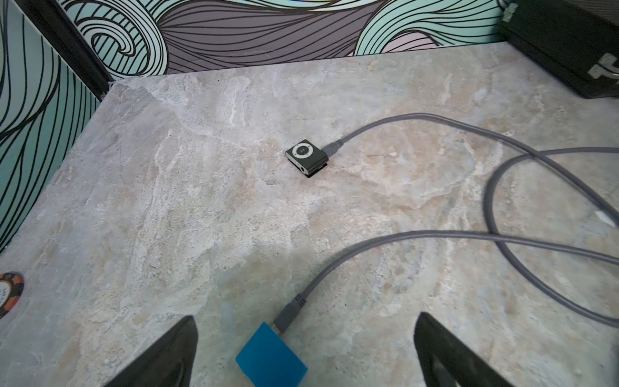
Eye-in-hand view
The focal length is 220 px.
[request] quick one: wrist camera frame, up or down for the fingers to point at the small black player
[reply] Up, in the camera frame.
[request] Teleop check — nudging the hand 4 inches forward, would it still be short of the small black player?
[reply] Yes
